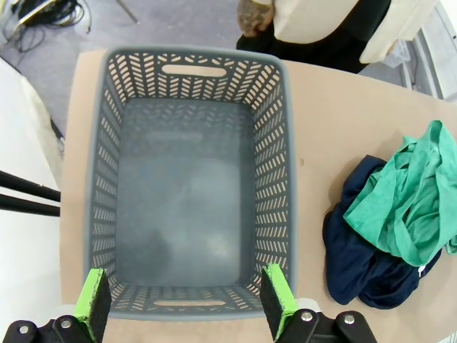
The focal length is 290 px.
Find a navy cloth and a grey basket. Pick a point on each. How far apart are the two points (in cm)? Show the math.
Navy cloth: at (362, 270), depth ~ 39.2 cm
Grey basket: at (190, 208), depth ~ 41.4 cm
Offset in the image plane ~ 28.4 cm
Depth offset = 41.4 - 39.2 = 2.2 cm
Distance = sqrt(offset in the image plane**2 + depth offset**2) = sqrt(28.4**2 + 2.2**2) = 28.5 cm
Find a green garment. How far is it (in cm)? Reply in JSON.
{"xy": [403, 211], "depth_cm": 36.2}
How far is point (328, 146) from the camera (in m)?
0.46
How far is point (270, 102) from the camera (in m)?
0.37
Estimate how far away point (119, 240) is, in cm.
39.6
